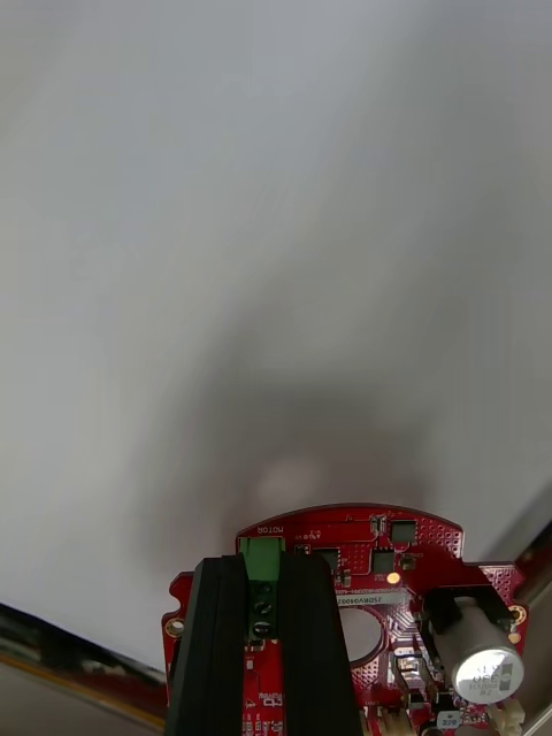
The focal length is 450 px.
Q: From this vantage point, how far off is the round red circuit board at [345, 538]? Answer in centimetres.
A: 11.6 cm
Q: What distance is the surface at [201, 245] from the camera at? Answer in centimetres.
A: 11.3 cm
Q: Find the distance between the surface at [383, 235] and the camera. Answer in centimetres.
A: 11.5 cm
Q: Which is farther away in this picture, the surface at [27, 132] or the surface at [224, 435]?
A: the surface at [224, 435]
